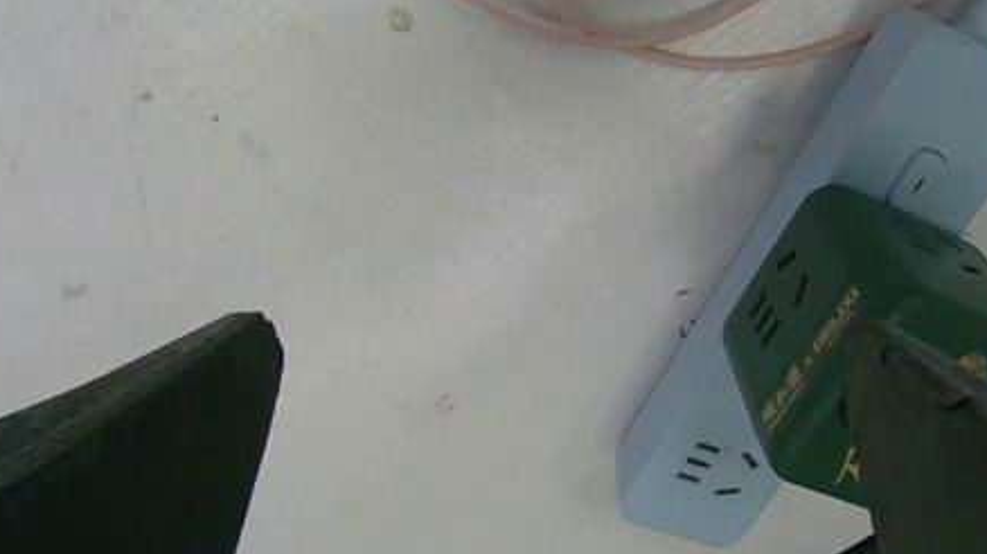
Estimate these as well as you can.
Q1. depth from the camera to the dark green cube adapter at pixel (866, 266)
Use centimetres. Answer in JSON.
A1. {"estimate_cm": 21.7}

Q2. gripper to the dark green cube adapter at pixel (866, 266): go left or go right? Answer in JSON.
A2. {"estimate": "right"}

